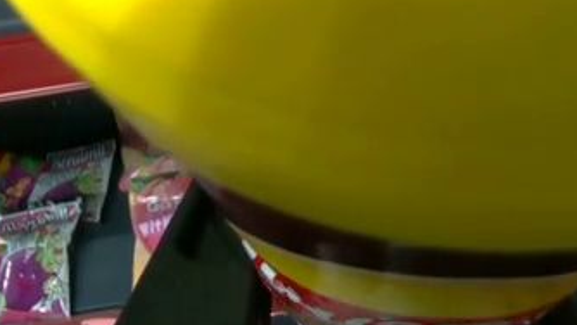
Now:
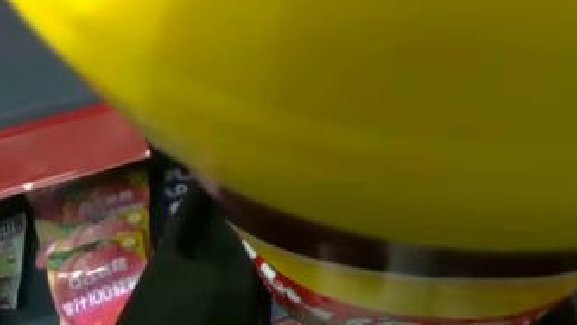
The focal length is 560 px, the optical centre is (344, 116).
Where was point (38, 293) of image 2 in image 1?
[119, 211]
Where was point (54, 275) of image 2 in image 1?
[134, 197]
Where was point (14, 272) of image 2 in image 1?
[100, 190]
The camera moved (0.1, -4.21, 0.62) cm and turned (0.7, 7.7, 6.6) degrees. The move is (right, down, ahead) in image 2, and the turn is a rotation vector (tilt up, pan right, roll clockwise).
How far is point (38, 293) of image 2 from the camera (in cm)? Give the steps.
In image 1: (119, 211)
Lens distortion: small
Without the rotation = (119, 211) rotated by (-0.7, -7.7, -6.6) degrees = (40, 256)
Disparity in y = 256 - 293 = -37 px
Pixels from centre = 256 - 116 = 140 px
Depth = (focal length * move down - pixels from centre * move ahead) / disparity = (560 * (-4.21) - 140 * 0.62) / (-37) = (-2357.6 - 86.8) / (-37) = -2444.4 / (-37) = 66.1 cm
